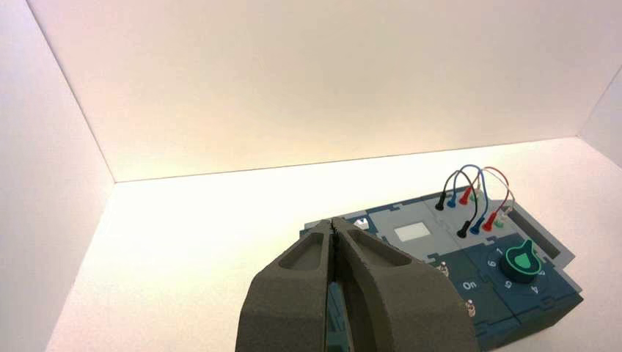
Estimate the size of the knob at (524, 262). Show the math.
True size: about 4.8 cm
Endpoints: (503, 273), (537, 256)
Size in the image = sqrt((537 - 503)^2 + (273 - 256)^2) = 38 px
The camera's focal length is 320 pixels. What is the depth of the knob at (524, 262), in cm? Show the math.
Depth = focal length * true size / size in the image = 320 * 4.8 / 38 = 40.4 cm
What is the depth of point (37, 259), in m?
0.416
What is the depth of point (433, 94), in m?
0.647
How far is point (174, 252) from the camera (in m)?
0.532
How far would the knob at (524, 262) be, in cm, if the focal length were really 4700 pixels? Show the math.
Depth = focal length * true size / size in the image = 4700 * 4.8 / 38 = 593.7 cm
